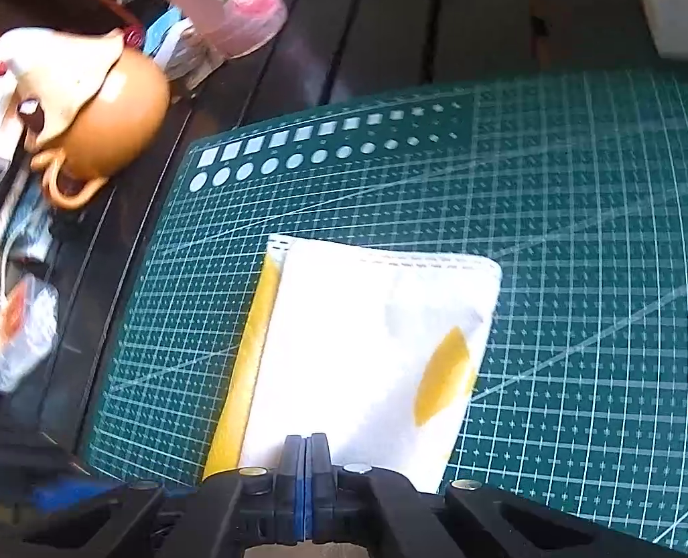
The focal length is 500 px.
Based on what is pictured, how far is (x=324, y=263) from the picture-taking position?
18.2cm

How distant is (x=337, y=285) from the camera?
17.8 cm

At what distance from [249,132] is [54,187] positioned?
0.484 feet

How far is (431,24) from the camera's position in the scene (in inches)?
10.13

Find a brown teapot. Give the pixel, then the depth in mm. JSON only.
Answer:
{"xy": [101, 114], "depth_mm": 299}

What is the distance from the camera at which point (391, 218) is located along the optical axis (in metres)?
0.203

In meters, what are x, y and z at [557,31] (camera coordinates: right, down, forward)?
(0.105, -0.124, 0.208)

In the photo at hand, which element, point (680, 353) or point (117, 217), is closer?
point (680, 353)

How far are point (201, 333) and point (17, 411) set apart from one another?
196 millimetres

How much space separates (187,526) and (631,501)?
118 millimetres

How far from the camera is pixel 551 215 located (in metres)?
0.168

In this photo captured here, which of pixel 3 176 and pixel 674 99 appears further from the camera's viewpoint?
pixel 3 176

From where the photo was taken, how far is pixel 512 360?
152 millimetres

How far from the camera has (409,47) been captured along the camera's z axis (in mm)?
254

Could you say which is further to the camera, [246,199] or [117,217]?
[117,217]

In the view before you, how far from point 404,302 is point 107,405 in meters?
0.176

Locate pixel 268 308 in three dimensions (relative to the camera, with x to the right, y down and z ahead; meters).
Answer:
(-0.028, 0.011, 0.185)

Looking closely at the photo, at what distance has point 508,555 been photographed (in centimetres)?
6.2
